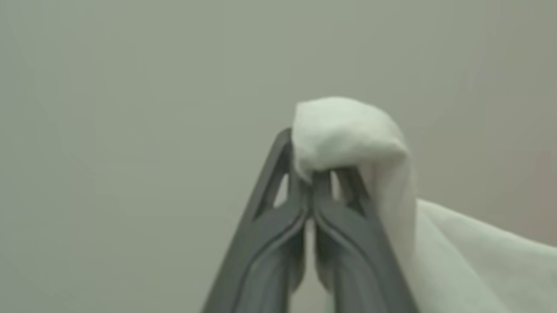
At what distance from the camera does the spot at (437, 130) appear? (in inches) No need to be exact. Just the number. 11
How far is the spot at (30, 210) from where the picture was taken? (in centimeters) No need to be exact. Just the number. 25
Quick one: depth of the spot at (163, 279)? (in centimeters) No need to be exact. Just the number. 26
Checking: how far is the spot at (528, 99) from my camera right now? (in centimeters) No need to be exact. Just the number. 27
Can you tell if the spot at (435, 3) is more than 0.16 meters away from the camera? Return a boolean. True
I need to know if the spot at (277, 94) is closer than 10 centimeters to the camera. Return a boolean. False
